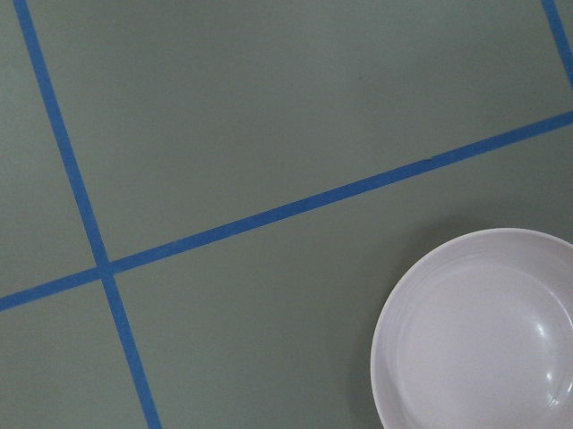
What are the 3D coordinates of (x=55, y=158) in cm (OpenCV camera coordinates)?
(-18.3, -4.6, 33.0)

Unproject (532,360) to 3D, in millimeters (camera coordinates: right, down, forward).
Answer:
(191, 113, 322)

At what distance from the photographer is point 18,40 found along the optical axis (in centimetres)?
33.2

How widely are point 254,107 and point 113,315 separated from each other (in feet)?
0.655

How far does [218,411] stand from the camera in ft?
1.071

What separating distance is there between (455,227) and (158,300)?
0.242 metres

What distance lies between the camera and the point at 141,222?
0.329 m

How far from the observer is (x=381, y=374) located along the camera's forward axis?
0.311 meters

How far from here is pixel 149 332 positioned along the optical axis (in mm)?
328

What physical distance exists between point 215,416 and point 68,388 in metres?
0.118

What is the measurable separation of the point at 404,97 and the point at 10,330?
1.191ft

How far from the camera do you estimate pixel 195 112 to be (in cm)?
33.1

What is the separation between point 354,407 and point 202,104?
26.9cm

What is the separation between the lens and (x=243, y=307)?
0.328 meters

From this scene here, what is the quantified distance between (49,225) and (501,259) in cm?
35.5

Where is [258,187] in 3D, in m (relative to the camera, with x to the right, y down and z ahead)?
(-0.022, -0.023, 0.330)

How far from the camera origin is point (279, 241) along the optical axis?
32.9 centimetres

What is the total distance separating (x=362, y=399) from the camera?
32.7cm
